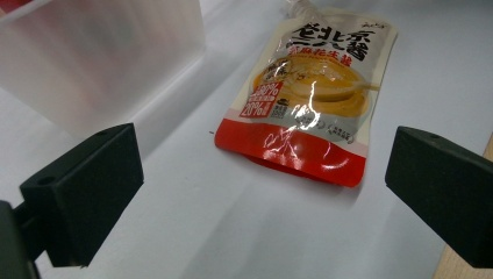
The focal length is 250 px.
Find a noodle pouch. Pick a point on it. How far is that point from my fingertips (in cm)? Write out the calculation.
Where the fingertips would meet: at (269, 144), depth ≈ 11.2 cm
Noodle pouch: at (294, 124), depth ≈ 14.7 cm
Forward = object depth - fingertip depth = 14.7 - 11.2 = 3.5 cm
Right of the fingertips ≈ 1.8 cm
Down from the fingertips ≈ -1.1 cm
Distance = sqrt(forward^2 + right^2 + down^2) = sqrt(3.5^2 + 1.8^2 + (-1.1)^2) = 4.1 cm
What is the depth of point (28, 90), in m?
0.134
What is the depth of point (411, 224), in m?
0.128
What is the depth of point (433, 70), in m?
0.182
